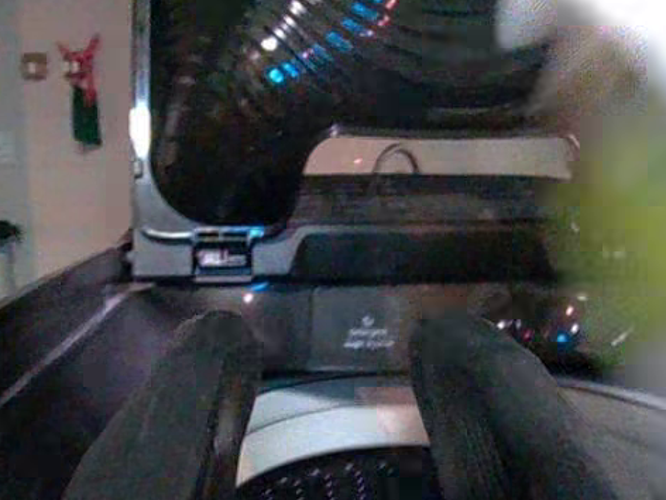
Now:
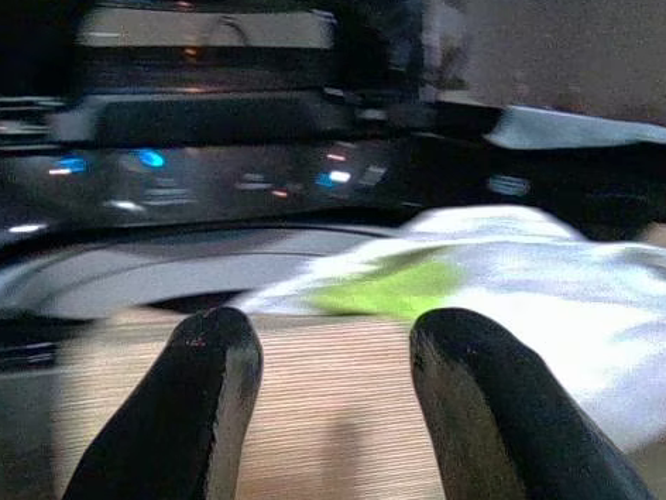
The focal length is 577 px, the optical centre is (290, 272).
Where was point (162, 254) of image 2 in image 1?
[351, 401]
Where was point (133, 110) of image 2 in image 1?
[337, 242]
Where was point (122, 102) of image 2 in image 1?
[326, 233]
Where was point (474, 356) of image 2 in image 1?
on the gripper
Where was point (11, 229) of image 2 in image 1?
hidden
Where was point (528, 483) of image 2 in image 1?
on the gripper
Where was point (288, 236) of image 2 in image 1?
hidden
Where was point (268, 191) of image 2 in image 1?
hidden
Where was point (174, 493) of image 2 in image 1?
on the gripper
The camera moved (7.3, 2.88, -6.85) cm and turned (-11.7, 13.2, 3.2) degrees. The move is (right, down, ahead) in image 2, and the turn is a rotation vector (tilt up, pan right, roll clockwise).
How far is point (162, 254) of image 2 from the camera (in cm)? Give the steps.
Same point in image 1: (351, 401)
Lens distortion: small
Corrected for the turn = (351, 401) rotated by (11.7, -13.2, -3.2) degrees = (221, 281)
Parallax in x = 221 - 162 = 59 px
Pixels from centre = 221 - 290 = -69 px
Depth = (focal length · move right - pixels from centre · move ahead) / parallax = (577 · 7.3 - (-69) · (-6.85)) / 59 = (4212.1 - 472.65) / 59 = 3739.45 / 59 = 63.4 cm
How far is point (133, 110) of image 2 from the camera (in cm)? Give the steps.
Same point in image 1: (337, 242)
Lens distortion: small
Corrected for the turn = (337, 242) rotated by (11.7, -13.2, -3.2) degrees = (197, 121)
Parallax in x = 197 - 133 = 64 px
Pixels from centre = 197 - 290 = -93 px
Depth = (focal length · move right - pixels from centre · move ahead) / parallax = (577 · 7.3 - (-93) · (-6.85)) / 64 = (4212.1 - 637.05) / 64 = 3575.05 / 64 = 55.9 cm
